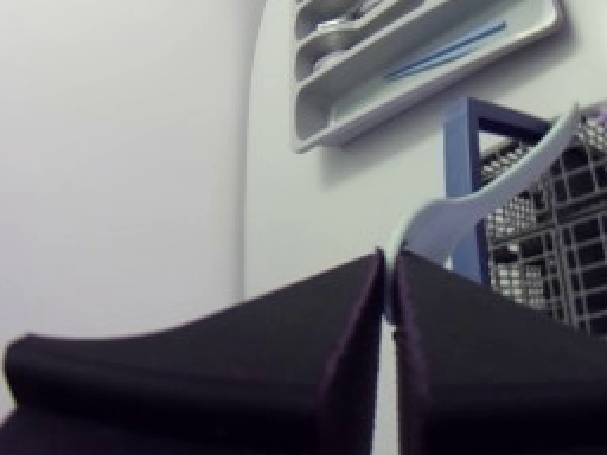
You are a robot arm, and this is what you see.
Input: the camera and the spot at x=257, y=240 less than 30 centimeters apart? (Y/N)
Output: N
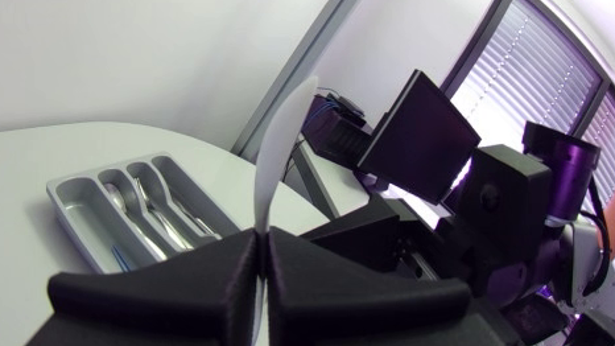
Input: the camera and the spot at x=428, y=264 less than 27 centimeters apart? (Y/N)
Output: Y
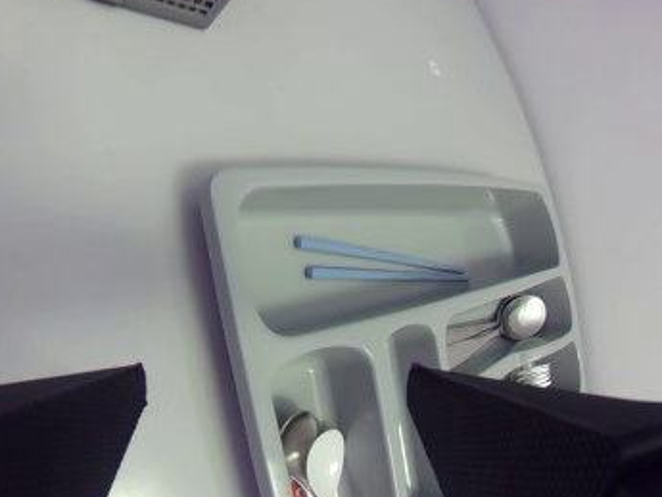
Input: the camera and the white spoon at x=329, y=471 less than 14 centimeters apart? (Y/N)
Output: N
